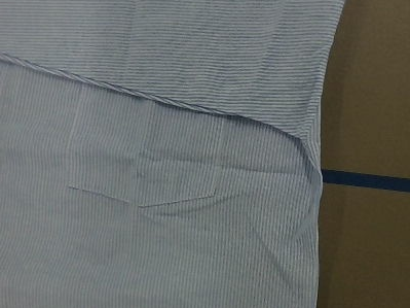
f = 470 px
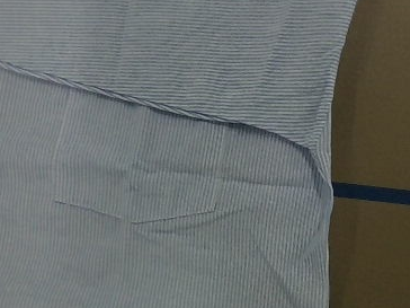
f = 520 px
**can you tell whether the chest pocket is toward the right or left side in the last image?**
left

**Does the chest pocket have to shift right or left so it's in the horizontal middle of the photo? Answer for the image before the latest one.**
right

